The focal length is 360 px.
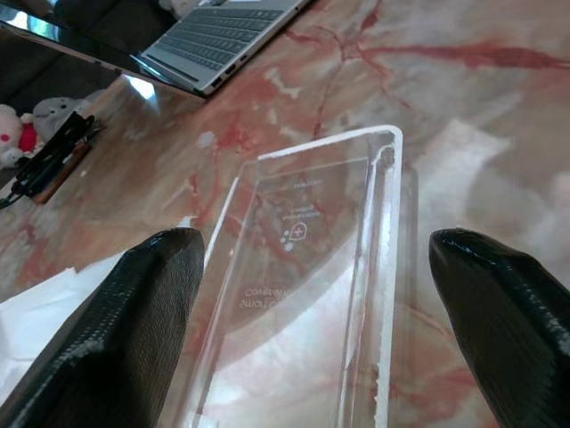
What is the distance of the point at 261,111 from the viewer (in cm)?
32.0

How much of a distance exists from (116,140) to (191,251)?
46.2 centimetres

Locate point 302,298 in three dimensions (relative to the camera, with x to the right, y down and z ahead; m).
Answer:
(0.009, 0.044, 0.183)

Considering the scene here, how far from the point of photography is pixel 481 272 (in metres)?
0.07

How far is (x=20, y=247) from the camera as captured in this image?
457 mm

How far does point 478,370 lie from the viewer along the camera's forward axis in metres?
0.08

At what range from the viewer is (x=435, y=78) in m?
0.23

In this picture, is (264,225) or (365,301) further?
(264,225)

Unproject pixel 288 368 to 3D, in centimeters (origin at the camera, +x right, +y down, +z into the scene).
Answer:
(0.1, 7.2, 16.5)

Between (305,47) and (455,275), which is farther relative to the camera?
(305,47)

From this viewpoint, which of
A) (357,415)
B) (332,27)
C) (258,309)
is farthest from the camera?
(332,27)

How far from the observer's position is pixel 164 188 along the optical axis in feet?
1.09

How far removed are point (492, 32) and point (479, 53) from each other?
2.0 centimetres

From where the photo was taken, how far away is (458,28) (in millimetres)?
243

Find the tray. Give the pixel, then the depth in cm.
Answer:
(302,224), 21.3 cm

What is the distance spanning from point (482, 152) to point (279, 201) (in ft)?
0.39

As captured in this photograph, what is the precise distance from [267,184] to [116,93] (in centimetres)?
51.3

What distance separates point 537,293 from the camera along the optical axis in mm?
64
